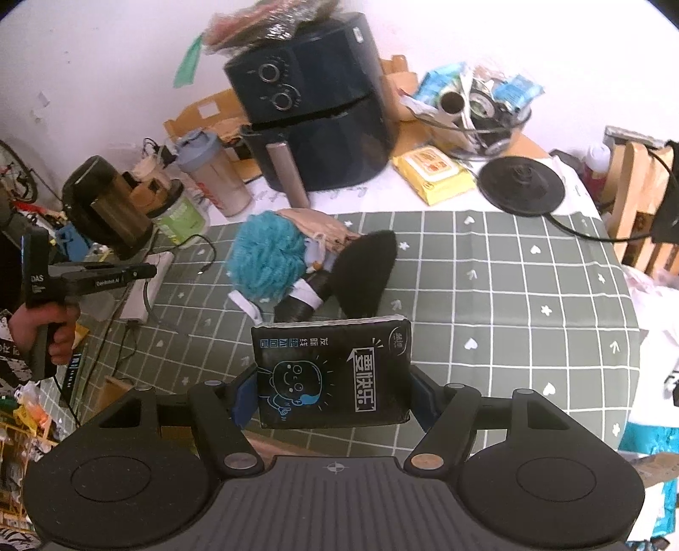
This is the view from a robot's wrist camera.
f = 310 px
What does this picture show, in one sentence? It shows a gripper holding a black package over a cluttered table with a checked cloth, an air fryer and various household items.
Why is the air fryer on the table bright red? It isn't red; it's dark, nearly black.
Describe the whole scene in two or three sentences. A gripper holds up a black package with a blue cartoon drawing in front of a table covered by a grey-green checked cloth. On the table are a teal bath pouf, a tan pouch, a yellow pack, a dark air fryer and a clear bowl full of odds and ends. At the left, a hand grips a dark handheld device near some cups and containers.
What's the distance from my viewpoint to the yellow wipes pack at pixel <433, 174>? [meters] Leave out the unit. 0.46
Which one is more distant from the lens: the dark air fryer at pixel <314, 98> or the black tissue pack at pixel <333, 373>? dark air fryer
camera to the point at pixel <246, 304> longer than camera to the point at <93, 331>? Return a boolean. False
How far off is the yellow wipes pack at pixel <433, 174> from the point at pixel <246, 304>? [meters] Leave out the unit. 0.35
